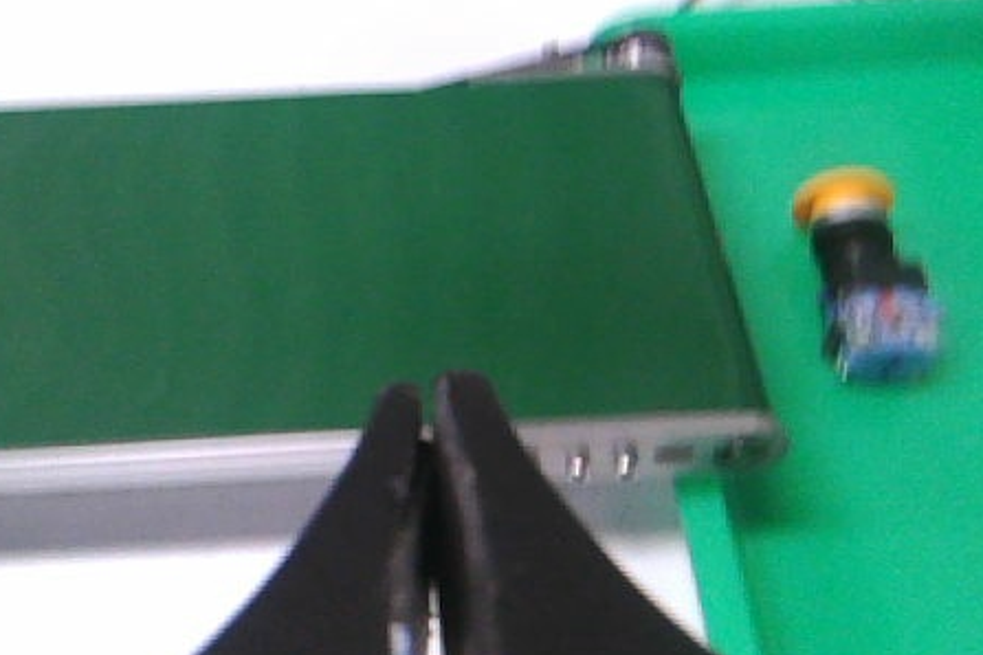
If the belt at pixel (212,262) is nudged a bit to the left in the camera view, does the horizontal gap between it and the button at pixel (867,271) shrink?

No.

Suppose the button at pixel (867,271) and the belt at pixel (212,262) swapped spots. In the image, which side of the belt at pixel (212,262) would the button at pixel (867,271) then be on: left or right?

Left.

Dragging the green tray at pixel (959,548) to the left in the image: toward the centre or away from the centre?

Toward the centre.

